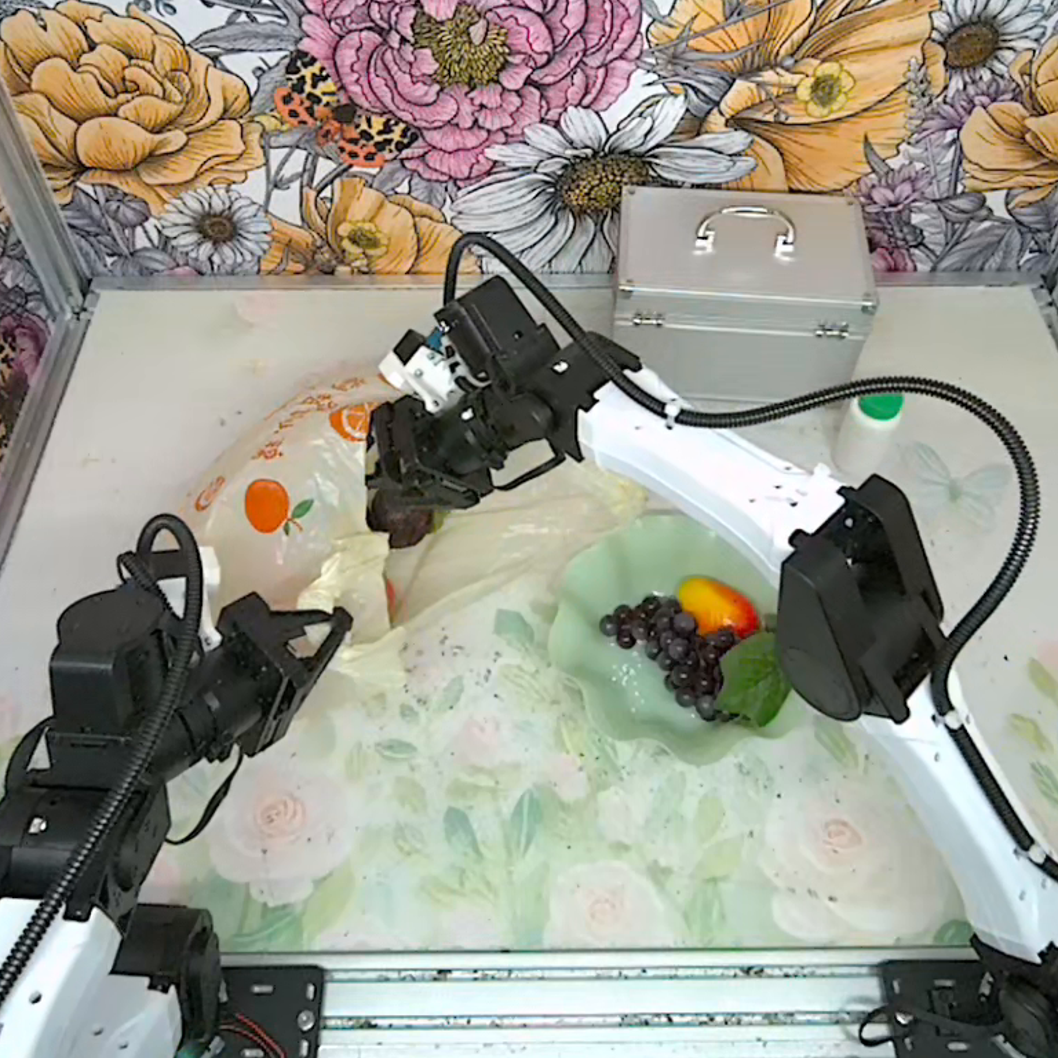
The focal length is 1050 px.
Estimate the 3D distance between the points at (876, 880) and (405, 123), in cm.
83.8
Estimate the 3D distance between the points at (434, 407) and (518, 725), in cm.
28.7
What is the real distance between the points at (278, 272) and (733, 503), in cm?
80.3
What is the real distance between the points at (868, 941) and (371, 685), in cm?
42.5
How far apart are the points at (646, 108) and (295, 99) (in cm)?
37.1
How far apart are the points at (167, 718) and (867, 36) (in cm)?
88.3
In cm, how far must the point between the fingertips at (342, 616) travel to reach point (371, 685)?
5.5
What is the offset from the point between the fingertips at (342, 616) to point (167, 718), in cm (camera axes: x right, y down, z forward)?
-8.1, 3.0, -14.1
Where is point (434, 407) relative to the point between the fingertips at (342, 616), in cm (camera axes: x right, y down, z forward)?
6.1, -15.3, 8.0
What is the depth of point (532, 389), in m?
0.737
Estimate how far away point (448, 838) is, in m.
0.837
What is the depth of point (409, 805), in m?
0.853
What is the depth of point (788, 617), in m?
0.620
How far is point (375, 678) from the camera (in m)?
0.745
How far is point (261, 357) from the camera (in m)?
1.180
